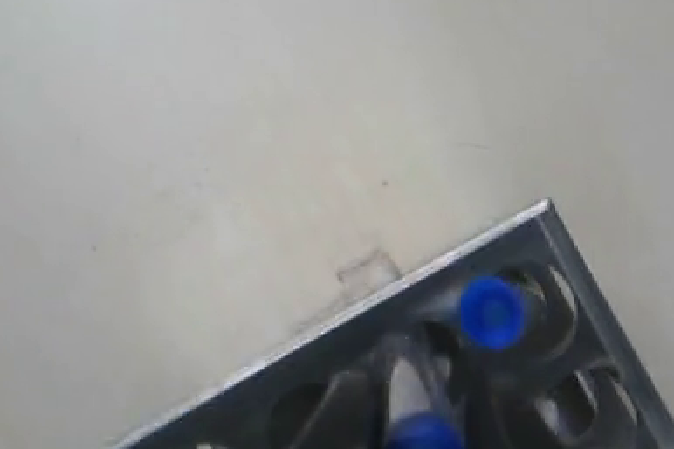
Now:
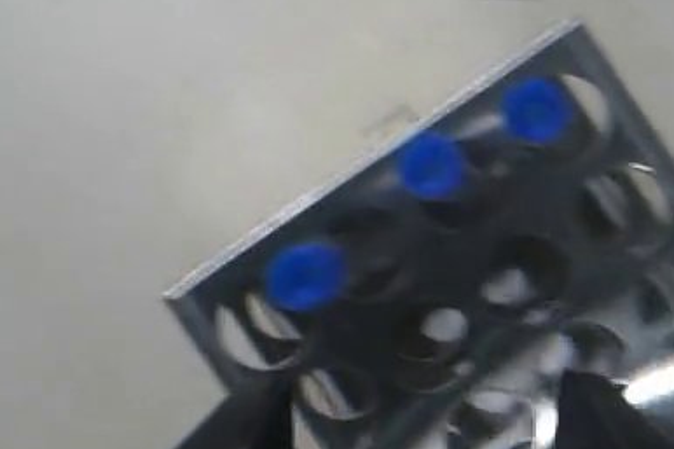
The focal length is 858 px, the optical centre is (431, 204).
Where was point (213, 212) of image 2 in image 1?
[173, 340]
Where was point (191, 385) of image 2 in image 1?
out of view
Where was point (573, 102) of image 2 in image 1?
[540, 291]
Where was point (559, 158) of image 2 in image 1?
[521, 348]
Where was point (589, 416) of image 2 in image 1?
on the gripper
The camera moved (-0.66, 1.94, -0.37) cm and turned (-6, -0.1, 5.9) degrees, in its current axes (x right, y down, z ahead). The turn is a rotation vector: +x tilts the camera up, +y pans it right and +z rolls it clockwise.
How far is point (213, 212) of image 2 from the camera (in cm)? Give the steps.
Same point in image 1: (173, 340)
Lens distortion: small
With the camera's turn undone = (173, 340) rotated by (6, 0.1, -5.9) degrees = (188, 274)
Disparity in y = 274 - 212 = 62 px
Pixels from centre = 274 - 204 = 70 px
Depth = (focal length × move down - pixels from centre × move ahead) / disparity = (858 × 1.94 - 70 × (-0.37)) / 62 = (1664.52 - (-25.9)) / 62 = 1690.42 / 62 = 27.3 cm
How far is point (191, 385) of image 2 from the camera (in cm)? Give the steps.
Same point in image 1: out of view, so can't triangulate
Depth by eye ≈ 27.1 cm
